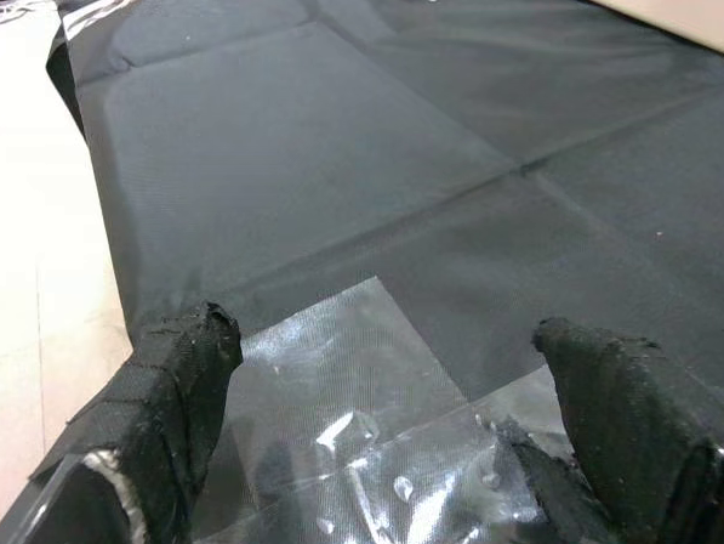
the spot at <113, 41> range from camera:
31.6 centimeters
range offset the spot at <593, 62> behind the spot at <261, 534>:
13.9 centimeters
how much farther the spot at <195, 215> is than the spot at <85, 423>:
12.9 centimeters
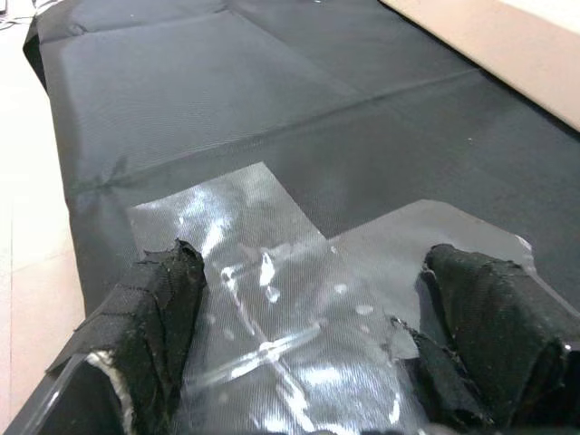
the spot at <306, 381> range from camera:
8.8 centimeters
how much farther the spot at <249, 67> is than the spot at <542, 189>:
8.5 centimeters
